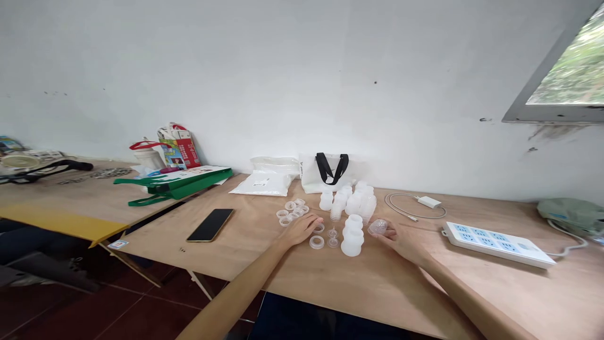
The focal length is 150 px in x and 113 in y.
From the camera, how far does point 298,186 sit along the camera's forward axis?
2.597 feet

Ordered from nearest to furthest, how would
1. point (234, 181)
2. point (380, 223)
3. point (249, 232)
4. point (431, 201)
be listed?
point (380, 223) → point (249, 232) → point (431, 201) → point (234, 181)

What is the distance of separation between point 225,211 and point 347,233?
1.524 ft

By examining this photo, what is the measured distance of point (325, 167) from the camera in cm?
57.5

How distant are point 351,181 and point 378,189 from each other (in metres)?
0.151

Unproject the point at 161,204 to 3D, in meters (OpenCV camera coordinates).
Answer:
(-0.613, 0.185, 0.638)

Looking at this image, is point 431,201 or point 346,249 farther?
point 431,201

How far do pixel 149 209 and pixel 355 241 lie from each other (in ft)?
2.578

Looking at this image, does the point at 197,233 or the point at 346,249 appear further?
the point at 197,233

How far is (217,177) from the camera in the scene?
83.0 centimetres

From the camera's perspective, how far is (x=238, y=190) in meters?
0.710

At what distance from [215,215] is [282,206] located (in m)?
0.252

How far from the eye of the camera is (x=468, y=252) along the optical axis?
16.59 inches

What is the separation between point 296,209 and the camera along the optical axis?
571mm

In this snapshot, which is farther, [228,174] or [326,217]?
[228,174]

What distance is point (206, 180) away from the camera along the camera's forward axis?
0.761m

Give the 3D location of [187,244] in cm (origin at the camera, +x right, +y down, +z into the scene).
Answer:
(-35.0, 28.7, 44.5)

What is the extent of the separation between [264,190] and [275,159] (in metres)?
0.250

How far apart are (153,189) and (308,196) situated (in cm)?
74.2

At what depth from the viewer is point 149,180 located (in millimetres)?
635

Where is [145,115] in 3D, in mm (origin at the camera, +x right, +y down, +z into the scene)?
(-1037, -482, 973)

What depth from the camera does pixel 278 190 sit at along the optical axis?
0.669m

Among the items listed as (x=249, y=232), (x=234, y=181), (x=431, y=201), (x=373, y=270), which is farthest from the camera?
(x=234, y=181)
